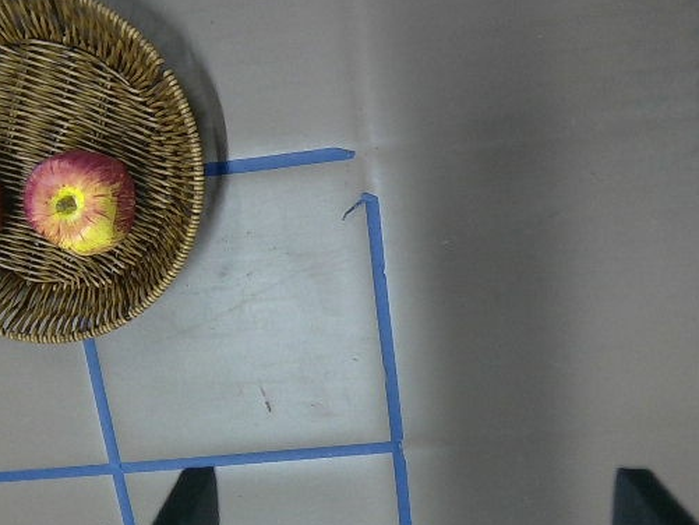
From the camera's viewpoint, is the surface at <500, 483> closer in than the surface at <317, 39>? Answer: no
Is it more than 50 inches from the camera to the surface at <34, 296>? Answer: no
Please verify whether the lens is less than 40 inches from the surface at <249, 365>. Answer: yes
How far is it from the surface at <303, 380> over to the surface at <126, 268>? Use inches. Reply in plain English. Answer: From the surface at <303, 380> to the surface at <126, 268> it is 6.2 inches.
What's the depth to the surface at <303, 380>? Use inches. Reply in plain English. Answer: The surface at <303, 380> is at a depth of 19.9 inches.
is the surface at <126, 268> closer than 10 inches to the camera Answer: no
